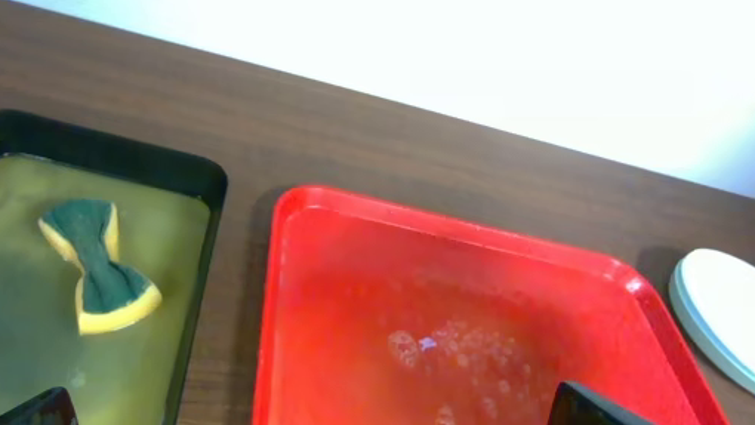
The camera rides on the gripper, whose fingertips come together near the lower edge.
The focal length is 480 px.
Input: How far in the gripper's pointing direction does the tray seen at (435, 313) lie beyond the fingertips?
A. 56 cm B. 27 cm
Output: B.
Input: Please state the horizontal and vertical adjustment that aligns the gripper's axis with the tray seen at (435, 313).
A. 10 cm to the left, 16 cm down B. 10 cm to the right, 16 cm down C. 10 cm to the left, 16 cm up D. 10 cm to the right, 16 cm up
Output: B.
